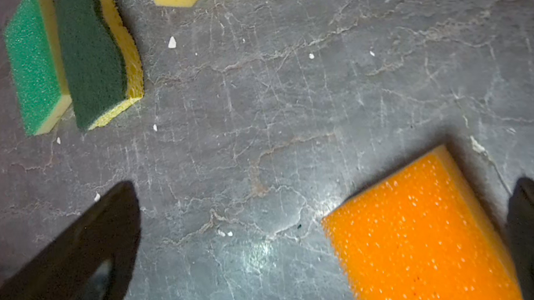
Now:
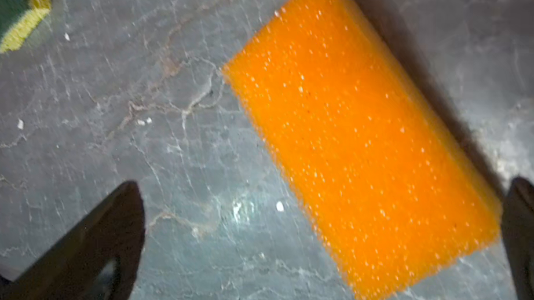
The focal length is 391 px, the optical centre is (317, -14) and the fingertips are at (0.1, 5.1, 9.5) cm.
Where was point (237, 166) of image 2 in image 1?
out of view
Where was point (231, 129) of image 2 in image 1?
[317, 269]
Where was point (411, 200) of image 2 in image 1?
out of view
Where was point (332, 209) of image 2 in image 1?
out of view
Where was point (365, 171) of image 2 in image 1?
out of view
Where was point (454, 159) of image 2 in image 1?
out of view
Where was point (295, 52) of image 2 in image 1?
[405, 229]
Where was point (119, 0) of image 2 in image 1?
[212, 108]
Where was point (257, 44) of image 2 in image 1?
[363, 208]
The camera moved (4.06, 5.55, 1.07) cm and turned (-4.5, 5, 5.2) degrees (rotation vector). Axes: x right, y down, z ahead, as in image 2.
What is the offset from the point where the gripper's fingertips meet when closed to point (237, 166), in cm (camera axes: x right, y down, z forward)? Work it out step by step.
Same point in image 1: out of view, so can't triangulate
Estimated depth ≈ 21.6 cm
Right of the camera ≈ -4.4 cm
Down from the camera ≈ 9.3 cm
From the fingertips = (right, down, depth) - fingertips = (-4.4, 9.3, 21.6) - (0.1, 5.1, 9.5) = (-4.5, 4.2, 12.1) cm
Between the fingers? no
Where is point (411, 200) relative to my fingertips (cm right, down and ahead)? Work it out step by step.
Same point in image 1: out of view, so can't triangulate
Estimated depth ≈ 14.9 cm
Right of the camera ≈ 3.6 cm
Down from the camera ≈ 7.6 cm
From the fingertips = (right, down, depth) - fingertips = (3.6, 7.6, 14.9) - (0.1, 5.1, 9.5) = (3.5, 2.5, 5.4) cm
Between the fingers? no
